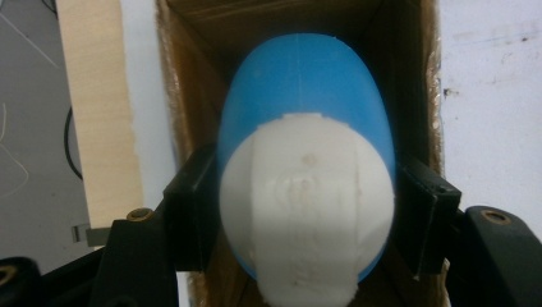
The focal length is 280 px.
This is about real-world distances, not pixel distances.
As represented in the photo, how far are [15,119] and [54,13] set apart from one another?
436mm

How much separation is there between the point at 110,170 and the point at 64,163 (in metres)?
0.972

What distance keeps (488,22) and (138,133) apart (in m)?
0.348

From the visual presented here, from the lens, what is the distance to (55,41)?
1037mm

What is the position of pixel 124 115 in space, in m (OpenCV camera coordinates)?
(-0.161, -0.042, 0.302)

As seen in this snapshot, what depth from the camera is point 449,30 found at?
244 millimetres

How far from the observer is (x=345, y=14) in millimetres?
131

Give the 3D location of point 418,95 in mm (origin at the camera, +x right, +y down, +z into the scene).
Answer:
(55, -22, 103)

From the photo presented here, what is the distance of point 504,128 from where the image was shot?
0.243m

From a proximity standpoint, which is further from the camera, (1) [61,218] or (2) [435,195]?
(1) [61,218]

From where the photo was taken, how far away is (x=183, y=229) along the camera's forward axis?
74 millimetres

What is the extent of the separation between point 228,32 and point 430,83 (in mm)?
97

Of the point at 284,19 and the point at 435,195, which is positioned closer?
the point at 435,195

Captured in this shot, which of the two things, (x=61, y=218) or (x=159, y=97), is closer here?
(x=159, y=97)

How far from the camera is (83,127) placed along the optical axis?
31.3 cm

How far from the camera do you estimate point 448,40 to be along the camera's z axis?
24.4cm

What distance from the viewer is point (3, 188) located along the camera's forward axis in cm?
110.7
